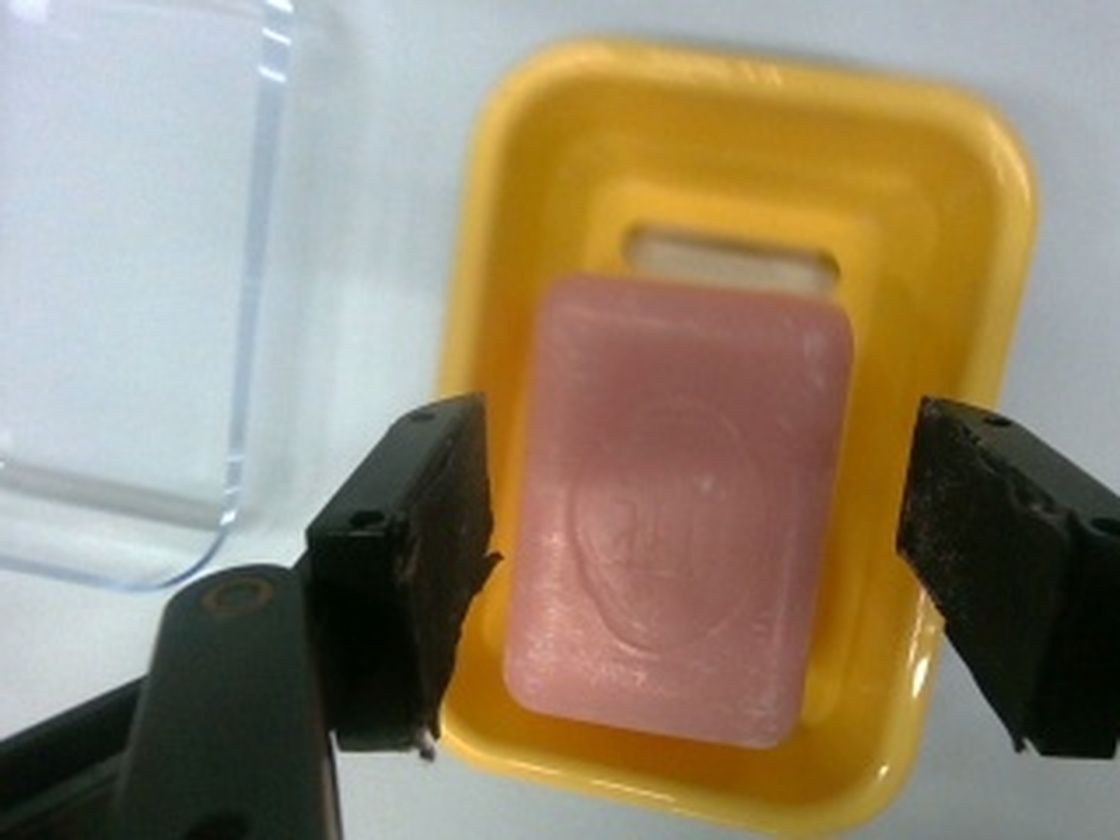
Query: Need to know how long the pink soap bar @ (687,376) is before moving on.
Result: Around 75 mm.
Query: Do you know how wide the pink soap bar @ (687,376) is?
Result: Around 50 mm.
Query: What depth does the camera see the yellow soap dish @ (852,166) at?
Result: Around 134 mm.
